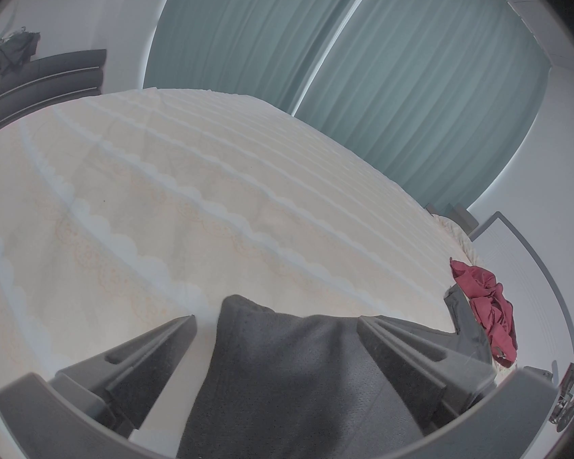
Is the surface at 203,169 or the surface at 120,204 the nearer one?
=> The surface at 120,204.
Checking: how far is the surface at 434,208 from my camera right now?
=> 125.9 cm.
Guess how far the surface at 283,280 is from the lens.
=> 13.4 cm.
